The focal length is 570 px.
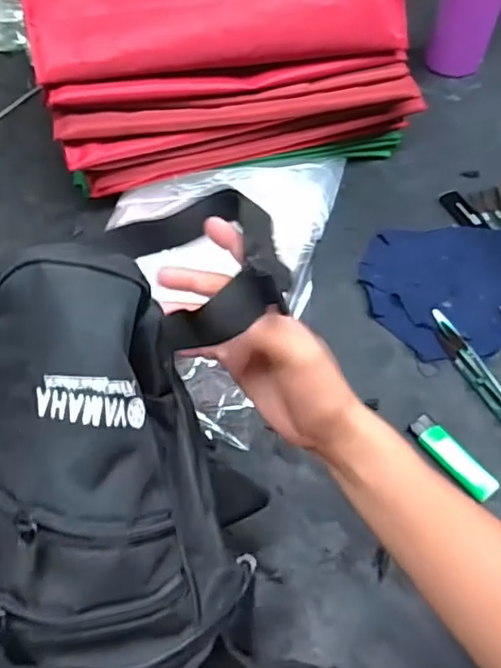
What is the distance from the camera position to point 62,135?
0.549 metres

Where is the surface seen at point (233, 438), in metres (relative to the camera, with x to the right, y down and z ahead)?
(-0.015, 0.091, 0.509)

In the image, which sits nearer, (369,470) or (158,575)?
(158,575)

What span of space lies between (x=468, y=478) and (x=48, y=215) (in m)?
0.508

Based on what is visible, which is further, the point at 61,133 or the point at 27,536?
the point at 61,133

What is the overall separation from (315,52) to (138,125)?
19.9cm

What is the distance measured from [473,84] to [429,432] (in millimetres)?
532

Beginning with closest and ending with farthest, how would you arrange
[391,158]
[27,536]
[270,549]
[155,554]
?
[27,536] → [155,554] → [270,549] → [391,158]

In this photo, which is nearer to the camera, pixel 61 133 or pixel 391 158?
pixel 61 133

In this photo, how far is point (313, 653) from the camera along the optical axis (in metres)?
0.428

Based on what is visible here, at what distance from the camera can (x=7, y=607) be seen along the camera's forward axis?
0.898 feet

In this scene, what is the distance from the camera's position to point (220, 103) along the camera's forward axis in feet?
1.928

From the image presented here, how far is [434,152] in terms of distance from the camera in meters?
0.707

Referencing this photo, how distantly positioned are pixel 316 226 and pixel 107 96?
0.258 meters

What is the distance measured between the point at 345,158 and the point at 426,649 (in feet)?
1.664

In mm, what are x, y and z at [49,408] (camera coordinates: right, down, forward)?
(-96, 35, 272)

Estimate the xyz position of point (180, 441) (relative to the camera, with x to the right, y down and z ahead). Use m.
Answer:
(-0.040, 0.061, 0.330)

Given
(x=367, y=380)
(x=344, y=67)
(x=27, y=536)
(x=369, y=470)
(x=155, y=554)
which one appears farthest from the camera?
(x=344, y=67)

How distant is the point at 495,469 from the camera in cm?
50.0

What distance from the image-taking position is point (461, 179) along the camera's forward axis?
0.685 meters

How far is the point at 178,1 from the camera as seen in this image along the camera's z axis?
0.518 metres

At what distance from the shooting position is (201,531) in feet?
1.048

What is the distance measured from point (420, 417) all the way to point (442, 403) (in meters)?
0.028
